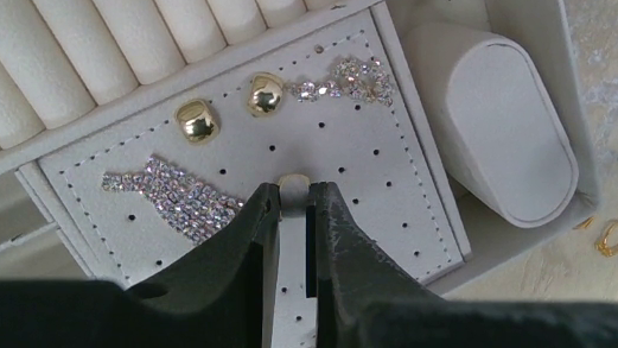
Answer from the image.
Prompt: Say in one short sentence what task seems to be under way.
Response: A gripper seems to be arranging jewelry in a jewelry box.

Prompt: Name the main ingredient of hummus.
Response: Chickpeas

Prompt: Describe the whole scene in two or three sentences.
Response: A pale jewelry box is seen from above, with a row of padded rolls on one side and a rounded cushion in a compartment on the other. Between them is a panel dotted with small holes, holding two shiny gold domed pieces and sparkly earrings. Dark gripper fingers reach in from the bottom of the view.

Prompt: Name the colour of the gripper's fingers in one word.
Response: Black

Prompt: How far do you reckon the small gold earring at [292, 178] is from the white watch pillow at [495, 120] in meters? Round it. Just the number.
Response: 0.07

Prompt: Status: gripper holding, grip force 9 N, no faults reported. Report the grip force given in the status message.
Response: 9 N

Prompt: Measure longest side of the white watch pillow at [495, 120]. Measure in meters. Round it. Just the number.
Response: 0.07

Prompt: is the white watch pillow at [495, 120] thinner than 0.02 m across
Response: no

